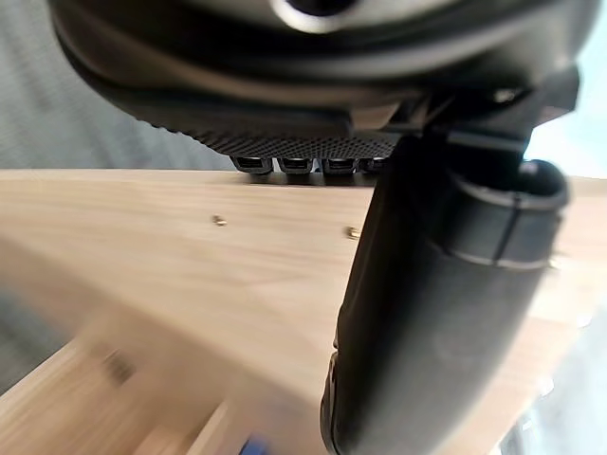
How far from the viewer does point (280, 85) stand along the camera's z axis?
0.126 ft

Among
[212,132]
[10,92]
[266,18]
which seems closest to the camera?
[266,18]

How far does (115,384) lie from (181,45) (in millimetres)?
777

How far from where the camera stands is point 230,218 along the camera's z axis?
0.484 feet

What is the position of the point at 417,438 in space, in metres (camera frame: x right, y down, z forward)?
(0.022, 0.043, 0.061)

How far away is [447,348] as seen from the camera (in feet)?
0.167

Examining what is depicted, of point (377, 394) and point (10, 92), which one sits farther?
point (10, 92)

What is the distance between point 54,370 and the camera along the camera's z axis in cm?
55.5

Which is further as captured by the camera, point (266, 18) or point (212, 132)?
point (212, 132)

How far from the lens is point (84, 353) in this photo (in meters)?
0.586

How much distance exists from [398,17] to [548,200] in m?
0.036

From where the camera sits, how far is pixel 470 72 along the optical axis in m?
0.039

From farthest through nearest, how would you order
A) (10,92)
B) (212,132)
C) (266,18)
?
(10,92) > (212,132) > (266,18)

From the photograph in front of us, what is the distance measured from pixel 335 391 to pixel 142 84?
0.221 feet

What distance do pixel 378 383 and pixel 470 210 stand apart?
0.036m

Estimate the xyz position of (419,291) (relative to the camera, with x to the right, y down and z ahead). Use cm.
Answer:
(1.7, 0.9, 4.8)

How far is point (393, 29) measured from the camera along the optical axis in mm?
33

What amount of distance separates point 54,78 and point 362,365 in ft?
2.636

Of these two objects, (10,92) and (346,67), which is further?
(10,92)

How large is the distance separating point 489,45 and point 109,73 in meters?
0.053

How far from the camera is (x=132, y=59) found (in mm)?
37

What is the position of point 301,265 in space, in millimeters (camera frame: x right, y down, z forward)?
(-9, 14, 159)

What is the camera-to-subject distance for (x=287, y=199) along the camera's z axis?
0.130 meters
